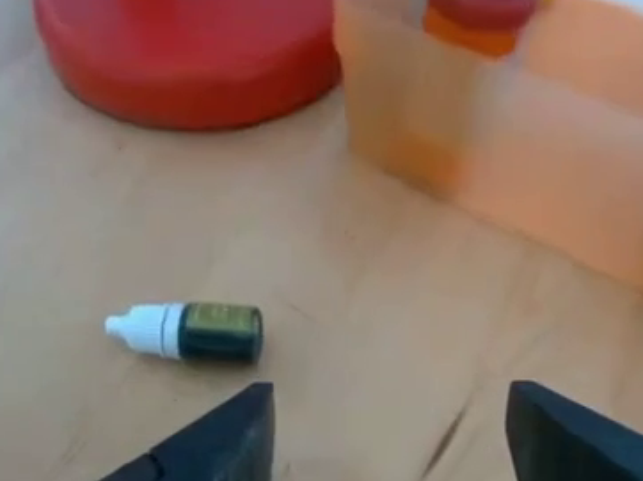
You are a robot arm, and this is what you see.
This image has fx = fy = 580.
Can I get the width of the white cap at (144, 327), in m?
0.014m

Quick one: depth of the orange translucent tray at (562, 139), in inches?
7.3in

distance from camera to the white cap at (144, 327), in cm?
17.5cm

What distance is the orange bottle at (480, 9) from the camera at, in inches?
7.3in

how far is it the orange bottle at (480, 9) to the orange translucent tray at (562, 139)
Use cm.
5.0cm

